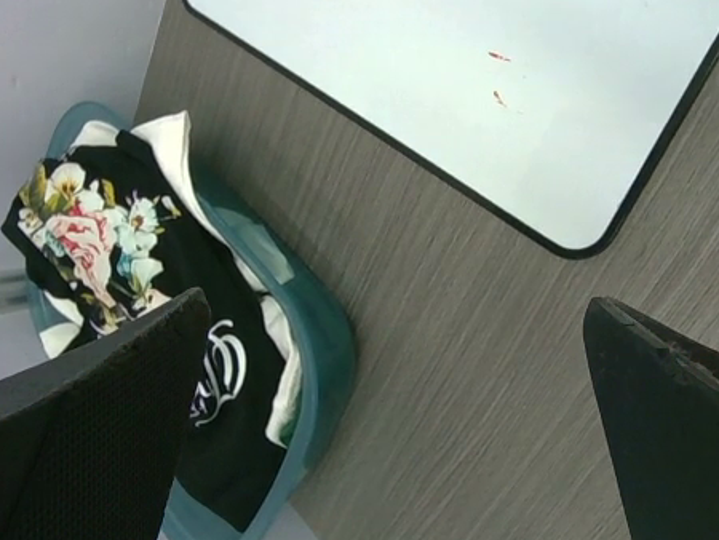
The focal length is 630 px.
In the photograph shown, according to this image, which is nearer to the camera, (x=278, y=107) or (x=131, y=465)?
(x=131, y=465)

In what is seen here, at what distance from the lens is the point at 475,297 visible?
386 mm

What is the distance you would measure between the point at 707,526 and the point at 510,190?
11.07 inches

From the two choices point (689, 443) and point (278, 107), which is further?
point (278, 107)

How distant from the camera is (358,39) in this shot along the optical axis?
413mm

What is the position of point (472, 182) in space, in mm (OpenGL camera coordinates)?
(68, 53, -373)

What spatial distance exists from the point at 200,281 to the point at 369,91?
0.169 metres

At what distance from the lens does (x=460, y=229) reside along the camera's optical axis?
1.266ft

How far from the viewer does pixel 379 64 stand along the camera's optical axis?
0.405 metres

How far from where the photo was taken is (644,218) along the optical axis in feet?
1.016

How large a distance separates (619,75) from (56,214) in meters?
0.383

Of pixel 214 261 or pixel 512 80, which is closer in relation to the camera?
pixel 512 80

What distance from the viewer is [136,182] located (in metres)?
0.438

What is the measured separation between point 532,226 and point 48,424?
0.989ft

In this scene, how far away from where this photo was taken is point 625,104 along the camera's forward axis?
1.001 feet

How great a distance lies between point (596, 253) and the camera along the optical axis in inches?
12.90

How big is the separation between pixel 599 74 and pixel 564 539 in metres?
0.266

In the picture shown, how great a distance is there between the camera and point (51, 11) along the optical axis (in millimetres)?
499

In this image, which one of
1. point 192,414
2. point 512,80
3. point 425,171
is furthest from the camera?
point 192,414

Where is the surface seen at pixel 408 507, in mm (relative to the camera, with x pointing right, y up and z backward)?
(35, -165, -447)

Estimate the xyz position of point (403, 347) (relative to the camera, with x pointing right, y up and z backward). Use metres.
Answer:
(0.031, -0.052, -0.430)

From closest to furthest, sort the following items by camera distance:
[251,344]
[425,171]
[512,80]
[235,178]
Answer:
1. [512,80]
2. [425,171]
3. [251,344]
4. [235,178]

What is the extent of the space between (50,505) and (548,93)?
31.0cm
